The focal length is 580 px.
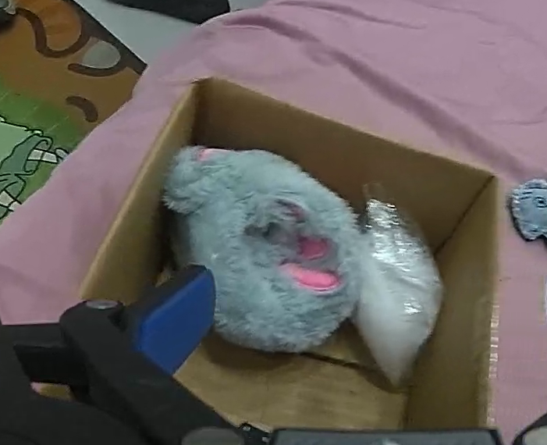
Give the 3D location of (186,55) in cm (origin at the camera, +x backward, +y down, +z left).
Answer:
(-42.3, -12.2, 6.8)

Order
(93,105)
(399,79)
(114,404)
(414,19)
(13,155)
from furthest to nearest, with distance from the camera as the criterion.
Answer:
(93,105), (13,155), (414,19), (399,79), (114,404)

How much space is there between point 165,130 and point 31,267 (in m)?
0.111

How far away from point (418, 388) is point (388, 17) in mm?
321

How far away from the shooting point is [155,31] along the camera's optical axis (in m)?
1.092

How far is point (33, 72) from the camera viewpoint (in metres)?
0.969

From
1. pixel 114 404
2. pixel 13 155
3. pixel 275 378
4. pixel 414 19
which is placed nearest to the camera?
pixel 114 404

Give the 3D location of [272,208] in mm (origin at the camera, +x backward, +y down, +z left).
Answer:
(-245, -6, 0)

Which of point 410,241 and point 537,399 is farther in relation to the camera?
point 537,399

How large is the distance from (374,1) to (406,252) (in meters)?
0.298

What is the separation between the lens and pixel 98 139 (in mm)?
357

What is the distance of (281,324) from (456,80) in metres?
0.283

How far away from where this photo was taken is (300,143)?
27.4 cm

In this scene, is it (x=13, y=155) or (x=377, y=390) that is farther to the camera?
(x=13, y=155)

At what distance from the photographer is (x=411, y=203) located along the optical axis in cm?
28.2

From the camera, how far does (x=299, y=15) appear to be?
43.9 centimetres

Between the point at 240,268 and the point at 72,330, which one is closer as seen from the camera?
the point at 72,330

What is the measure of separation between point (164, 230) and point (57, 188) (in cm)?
8.7

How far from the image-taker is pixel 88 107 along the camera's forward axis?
3.125 feet

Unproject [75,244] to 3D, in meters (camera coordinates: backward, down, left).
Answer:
(-0.298, 0.014, 0.106)

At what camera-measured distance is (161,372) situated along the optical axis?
8.2 centimetres

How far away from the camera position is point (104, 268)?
210mm

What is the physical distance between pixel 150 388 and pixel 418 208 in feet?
0.740
